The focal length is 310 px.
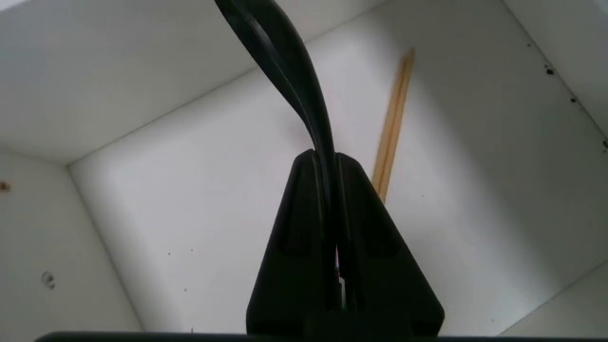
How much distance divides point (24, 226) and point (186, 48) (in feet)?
0.47

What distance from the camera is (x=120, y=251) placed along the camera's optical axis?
247mm

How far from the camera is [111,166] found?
10.19 inches

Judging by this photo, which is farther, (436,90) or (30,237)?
(436,90)

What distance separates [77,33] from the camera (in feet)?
0.49

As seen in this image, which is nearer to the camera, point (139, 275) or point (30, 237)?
point (30, 237)

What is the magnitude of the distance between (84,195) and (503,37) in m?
0.39

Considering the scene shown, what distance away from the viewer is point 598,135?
0.26 metres

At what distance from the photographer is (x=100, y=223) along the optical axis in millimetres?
249

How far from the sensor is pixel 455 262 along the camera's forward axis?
0.25 metres

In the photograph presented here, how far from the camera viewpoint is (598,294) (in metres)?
0.23

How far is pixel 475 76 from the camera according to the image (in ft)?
0.90

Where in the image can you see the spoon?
[280, 57]

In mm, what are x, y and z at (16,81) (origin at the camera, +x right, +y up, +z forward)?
(-142, 44, 155)

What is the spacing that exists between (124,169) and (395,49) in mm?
260

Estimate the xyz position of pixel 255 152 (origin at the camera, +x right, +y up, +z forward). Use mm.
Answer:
(-39, 15, 266)

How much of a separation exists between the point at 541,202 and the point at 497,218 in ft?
0.13
